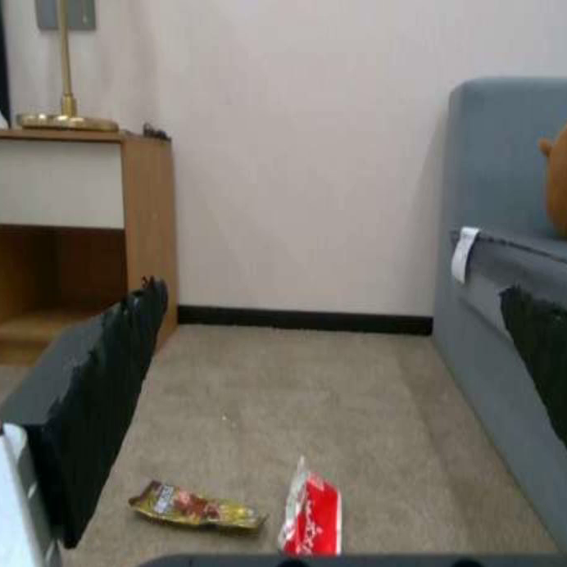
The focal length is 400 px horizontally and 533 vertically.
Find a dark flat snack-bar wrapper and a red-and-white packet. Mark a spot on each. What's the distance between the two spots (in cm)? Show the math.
Dark flat snack-bar wrapper: pixel (196, 505), depth ≈ 62.6 cm
Red-and-white packet: pixel (311, 512), depth ≈ 59.9 cm
Gap across the image ≈ 18.1 cm
Depth gap = 62.6 − 59.9 = 2.7 cm
Distance = √(gap across the image² + depth gap²) = √(18.1² + 2.7²) = 18.3 cm
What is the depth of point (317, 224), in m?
1.257
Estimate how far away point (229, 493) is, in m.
0.662
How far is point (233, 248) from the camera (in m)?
1.278
